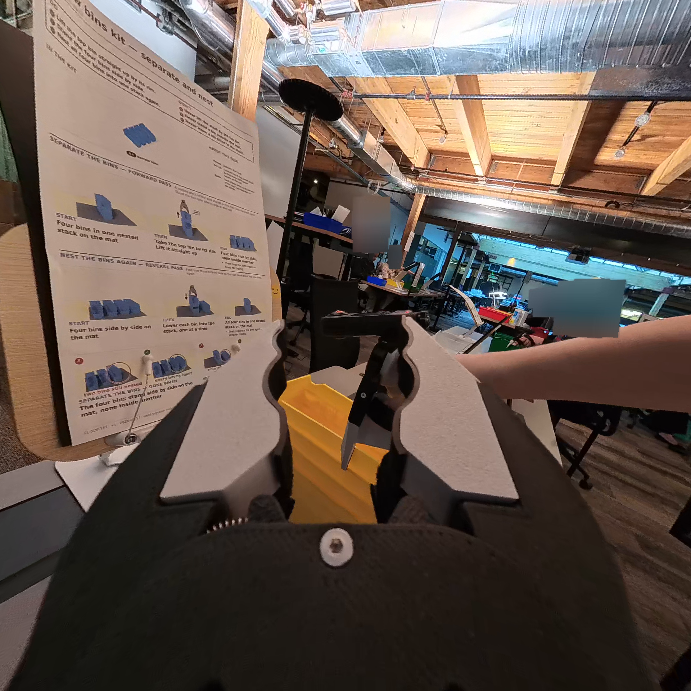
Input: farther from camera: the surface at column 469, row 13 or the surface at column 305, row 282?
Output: the surface at column 305, row 282
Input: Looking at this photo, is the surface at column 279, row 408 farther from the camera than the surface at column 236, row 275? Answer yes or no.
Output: no
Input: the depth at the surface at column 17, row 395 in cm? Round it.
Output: approximately 26 centimetres
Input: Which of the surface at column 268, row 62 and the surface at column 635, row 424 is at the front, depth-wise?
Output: the surface at column 268, row 62
